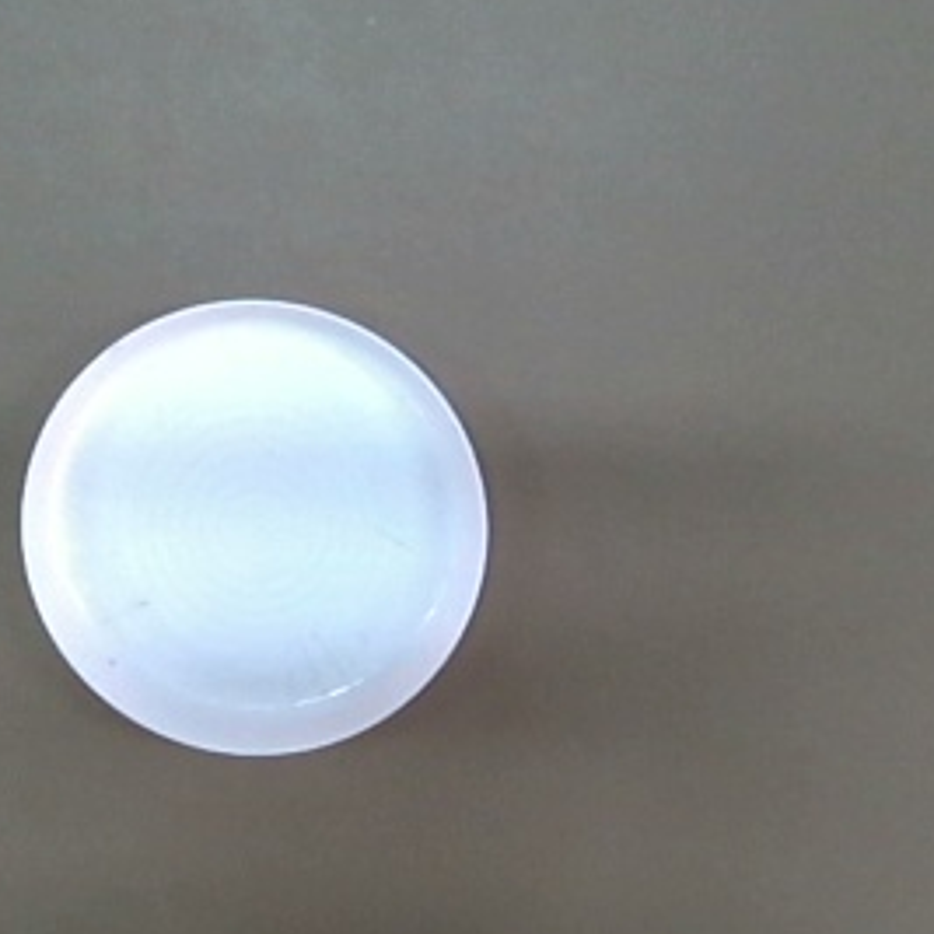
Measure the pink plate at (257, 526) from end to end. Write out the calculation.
Actual size ≈ 18.3 cm
Opposite edges: (90, 363), (417, 690)
Apparent size = √((417 - 90)² + (690 - 363)²) = 462 px
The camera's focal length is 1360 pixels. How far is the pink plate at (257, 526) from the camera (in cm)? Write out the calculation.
Depth = focal length × actual size / apparent size = 1360 × 18.3 / 462 = 53.9 cm
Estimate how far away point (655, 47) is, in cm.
51.1
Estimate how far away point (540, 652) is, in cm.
56.3
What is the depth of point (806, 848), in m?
0.58
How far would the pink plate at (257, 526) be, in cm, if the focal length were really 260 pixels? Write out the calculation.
Depth = focal length × actual size / apparent size = 260 × 18.3 / 462 = 10.3 cm
